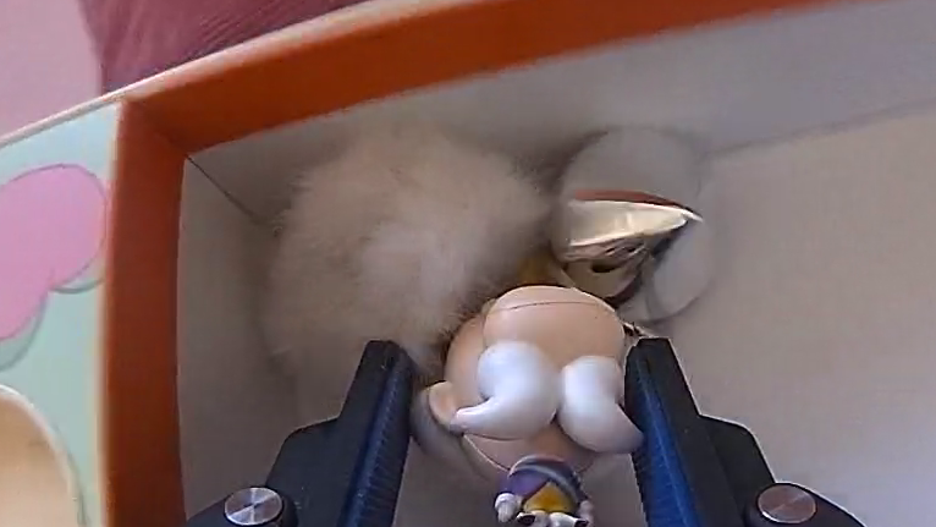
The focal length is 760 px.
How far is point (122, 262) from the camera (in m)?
0.10
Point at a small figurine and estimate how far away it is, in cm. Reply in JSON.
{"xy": [519, 411], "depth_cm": 9.8}
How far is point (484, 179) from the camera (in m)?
0.12
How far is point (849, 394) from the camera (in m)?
0.13
